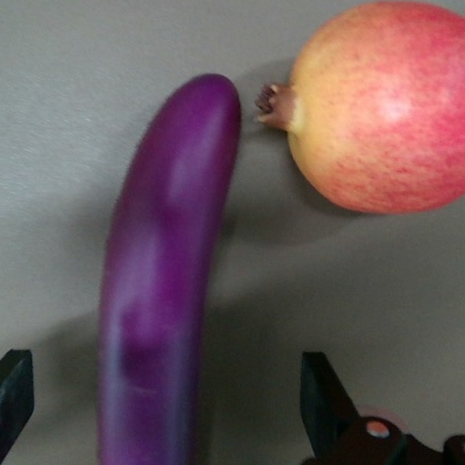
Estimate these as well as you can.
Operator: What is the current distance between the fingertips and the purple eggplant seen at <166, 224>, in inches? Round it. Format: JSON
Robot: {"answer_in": 2}
